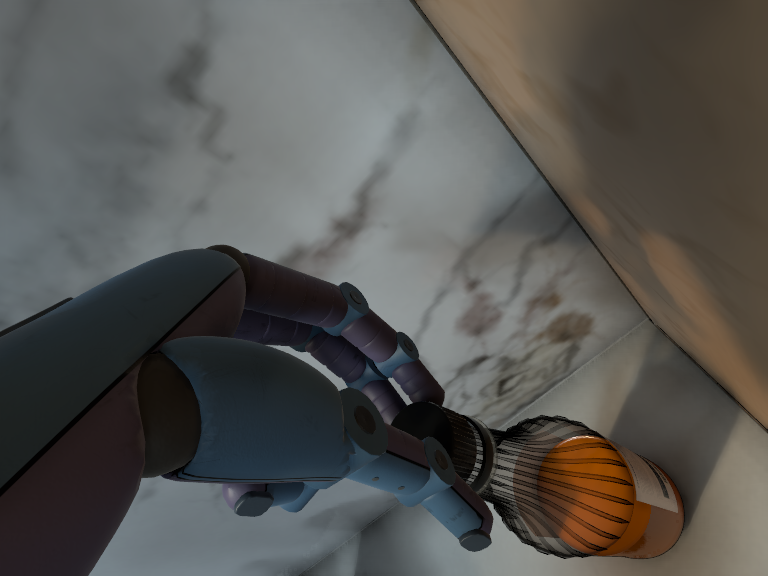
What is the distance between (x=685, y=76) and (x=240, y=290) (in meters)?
0.102

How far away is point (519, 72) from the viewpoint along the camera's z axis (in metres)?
0.133

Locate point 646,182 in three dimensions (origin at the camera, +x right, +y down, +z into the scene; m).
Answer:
(0.067, -0.027, 0.115)

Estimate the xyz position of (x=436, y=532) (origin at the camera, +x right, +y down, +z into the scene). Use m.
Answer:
(0.053, 0.248, 0.459)

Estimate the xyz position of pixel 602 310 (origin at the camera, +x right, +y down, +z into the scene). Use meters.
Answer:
(0.181, 0.019, 0.375)

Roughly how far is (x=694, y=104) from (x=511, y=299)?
0.865 feet

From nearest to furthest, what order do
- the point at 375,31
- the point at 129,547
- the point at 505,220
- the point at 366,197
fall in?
the point at 375,31
the point at 366,197
the point at 505,220
the point at 129,547

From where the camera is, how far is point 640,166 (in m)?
0.110

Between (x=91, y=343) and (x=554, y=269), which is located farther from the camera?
(x=554, y=269)

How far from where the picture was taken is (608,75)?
0.085 m

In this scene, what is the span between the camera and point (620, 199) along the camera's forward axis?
0.500 feet

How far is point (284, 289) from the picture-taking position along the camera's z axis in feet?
0.478

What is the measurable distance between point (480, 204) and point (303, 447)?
0.193 metres

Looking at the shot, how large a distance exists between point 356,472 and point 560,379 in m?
0.356

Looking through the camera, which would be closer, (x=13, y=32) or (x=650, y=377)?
(x=13, y=32)

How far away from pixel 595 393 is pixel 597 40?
15.54 inches

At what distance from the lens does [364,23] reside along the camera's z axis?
0.177m

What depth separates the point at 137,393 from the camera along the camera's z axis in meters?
0.077

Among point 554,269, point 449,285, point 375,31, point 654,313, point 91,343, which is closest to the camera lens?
point 91,343

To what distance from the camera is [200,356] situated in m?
0.085

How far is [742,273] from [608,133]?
0.047 metres

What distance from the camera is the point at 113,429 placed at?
0.069m

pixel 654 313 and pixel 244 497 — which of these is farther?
pixel 654 313
